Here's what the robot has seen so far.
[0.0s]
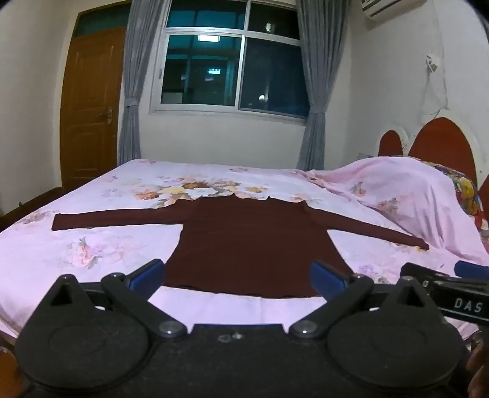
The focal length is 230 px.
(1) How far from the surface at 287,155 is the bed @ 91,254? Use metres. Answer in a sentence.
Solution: The vector from the bed @ 91,254 to the surface at 287,155 has a length of 2.15 m.
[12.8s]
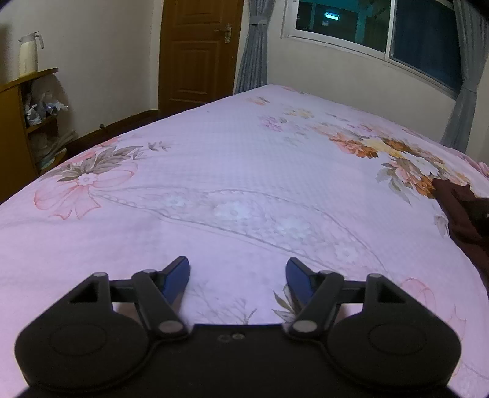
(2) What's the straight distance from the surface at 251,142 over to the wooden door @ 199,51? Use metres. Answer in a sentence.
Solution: The actual distance between the surface at 251,142 and the wooden door @ 199,51 is close to 1.89 m.
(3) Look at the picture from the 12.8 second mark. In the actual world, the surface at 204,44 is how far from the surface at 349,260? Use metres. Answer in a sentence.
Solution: The direct distance between the surface at 204,44 and the surface at 349,260 works out to 2.11 m.
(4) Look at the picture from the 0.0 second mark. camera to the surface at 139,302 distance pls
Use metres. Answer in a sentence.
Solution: The surface at 139,302 appears at a camera distance of 0.07 m.
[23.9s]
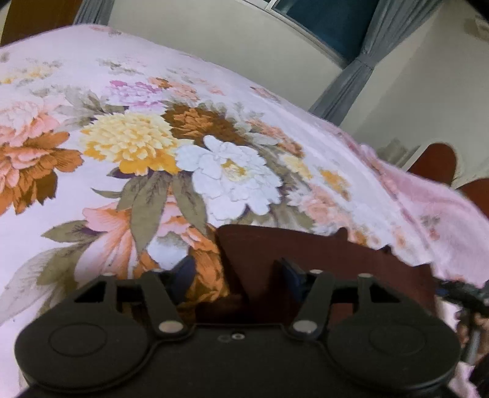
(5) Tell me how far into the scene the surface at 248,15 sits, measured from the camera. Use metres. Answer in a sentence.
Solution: Seen from the camera, the surface at 248,15 lies at a depth of 1.08 m.
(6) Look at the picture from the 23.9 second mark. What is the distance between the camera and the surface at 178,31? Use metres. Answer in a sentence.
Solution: The scene depth at the surface at 178,31 is 1.08 m.
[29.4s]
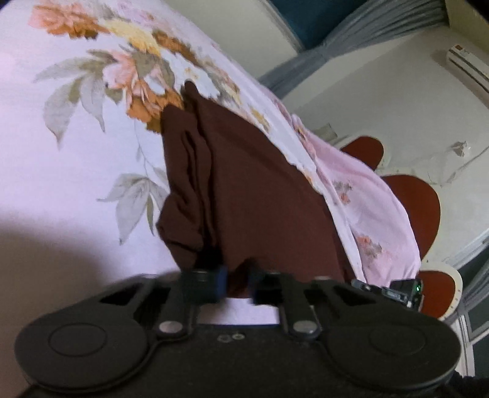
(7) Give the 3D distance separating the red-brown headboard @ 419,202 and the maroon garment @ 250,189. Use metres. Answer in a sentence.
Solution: The vector from the red-brown headboard @ 419,202 to the maroon garment @ 250,189 has a length of 1.38 m.
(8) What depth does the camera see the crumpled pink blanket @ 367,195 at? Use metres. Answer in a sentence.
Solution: In camera coordinates, the crumpled pink blanket @ 367,195 has a depth of 0.83 m.
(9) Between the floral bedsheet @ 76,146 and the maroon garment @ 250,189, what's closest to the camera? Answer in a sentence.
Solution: Of the floral bedsheet @ 76,146 and the maroon garment @ 250,189, the shallower in depth is the floral bedsheet.
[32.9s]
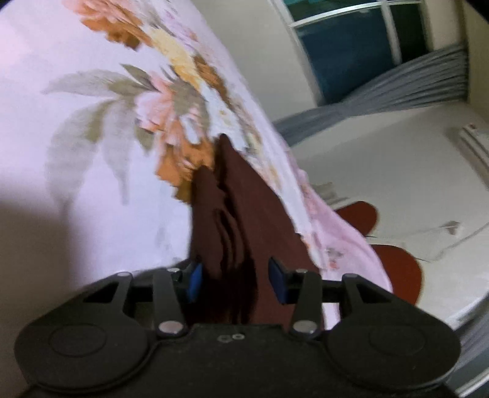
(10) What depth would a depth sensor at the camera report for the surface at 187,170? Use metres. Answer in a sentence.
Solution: Looking through the camera, the surface at 187,170 is about 0.17 m away.
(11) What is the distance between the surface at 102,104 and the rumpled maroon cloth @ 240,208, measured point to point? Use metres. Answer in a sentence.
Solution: distance from the surface at 102,104 to the rumpled maroon cloth @ 240,208 is roughly 0.13 m
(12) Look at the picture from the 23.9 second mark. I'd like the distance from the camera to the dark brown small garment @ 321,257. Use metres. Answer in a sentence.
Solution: The distance from the camera to the dark brown small garment @ 321,257 is 0.19 m.
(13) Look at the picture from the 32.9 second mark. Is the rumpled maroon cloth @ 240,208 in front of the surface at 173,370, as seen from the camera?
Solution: No
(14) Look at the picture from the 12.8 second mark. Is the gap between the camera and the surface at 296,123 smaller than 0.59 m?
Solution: Yes
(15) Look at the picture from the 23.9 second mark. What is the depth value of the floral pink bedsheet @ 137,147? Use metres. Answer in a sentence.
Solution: The distance between the camera and the floral pink bedsheet @ 137,147 comes out to 0.19 m.
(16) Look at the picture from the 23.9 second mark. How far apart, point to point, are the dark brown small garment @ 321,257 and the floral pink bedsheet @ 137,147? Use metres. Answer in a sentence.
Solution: The 3D distance between the dark brown small garment @ 321,257 and the floral pink bedsheet @ 137,147 comes to 0.20 m.
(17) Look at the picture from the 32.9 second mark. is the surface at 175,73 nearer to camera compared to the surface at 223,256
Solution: No
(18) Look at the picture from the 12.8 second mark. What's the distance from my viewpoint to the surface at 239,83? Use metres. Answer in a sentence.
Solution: The scene depth at the surface at 239,83 is 1.61 m.
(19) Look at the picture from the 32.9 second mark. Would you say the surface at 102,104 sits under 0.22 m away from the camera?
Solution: Yes
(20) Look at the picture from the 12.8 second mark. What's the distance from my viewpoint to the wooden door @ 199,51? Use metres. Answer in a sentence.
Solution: The wooden door @ 199,51 is at a depth of 1.67 m.
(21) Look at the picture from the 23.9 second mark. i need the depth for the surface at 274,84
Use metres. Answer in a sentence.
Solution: The surface at 274,84 has a depth from the camera of 1.44 m.
